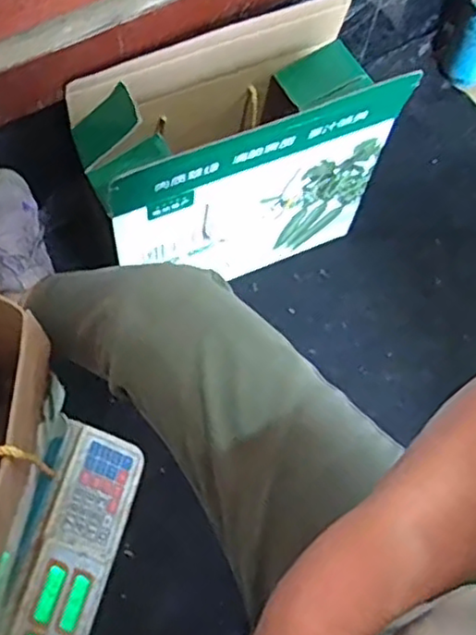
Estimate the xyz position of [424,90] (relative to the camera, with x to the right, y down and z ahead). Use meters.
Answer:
(0.301, -0.376, 1.117)

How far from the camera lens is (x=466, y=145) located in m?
1.07

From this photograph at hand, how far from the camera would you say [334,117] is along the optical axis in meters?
0.70

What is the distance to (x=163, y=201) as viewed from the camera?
71.5cm

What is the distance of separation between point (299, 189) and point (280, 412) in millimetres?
404

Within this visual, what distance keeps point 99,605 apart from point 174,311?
1.471 ft

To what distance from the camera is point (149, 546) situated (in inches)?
32.15

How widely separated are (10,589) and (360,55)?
0.86 metres

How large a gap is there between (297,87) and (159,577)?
610 mm

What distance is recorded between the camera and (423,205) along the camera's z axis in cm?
102.3

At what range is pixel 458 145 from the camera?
1.06 m

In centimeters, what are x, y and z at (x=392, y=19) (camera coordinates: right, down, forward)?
(22.9, -44.8, 100.3)

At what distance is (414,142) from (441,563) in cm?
84.0

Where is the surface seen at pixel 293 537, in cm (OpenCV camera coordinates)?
(3.7, 15.5, 51.7)

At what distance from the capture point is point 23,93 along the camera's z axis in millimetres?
652

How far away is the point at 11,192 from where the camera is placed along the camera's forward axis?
2.553 ft

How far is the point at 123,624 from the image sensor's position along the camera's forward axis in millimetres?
775

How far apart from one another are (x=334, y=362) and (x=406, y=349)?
0.321 ft
